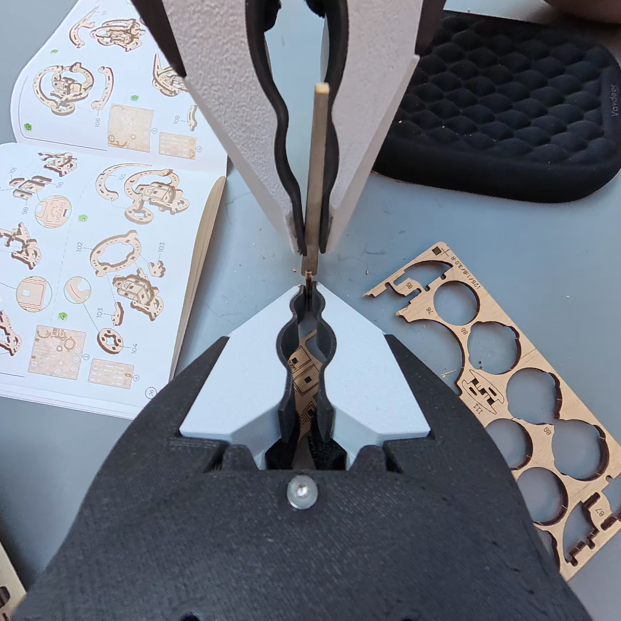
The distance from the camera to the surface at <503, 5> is 20 cm.
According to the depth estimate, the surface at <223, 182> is 17 cm from the camera.
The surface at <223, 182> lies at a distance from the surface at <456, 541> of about 19 cm.
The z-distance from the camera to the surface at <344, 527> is 5 cm.
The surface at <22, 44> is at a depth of 19 cm.
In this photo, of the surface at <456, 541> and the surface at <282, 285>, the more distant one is the surface at <282, 285>.
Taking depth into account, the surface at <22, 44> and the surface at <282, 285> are 26 cm apart.
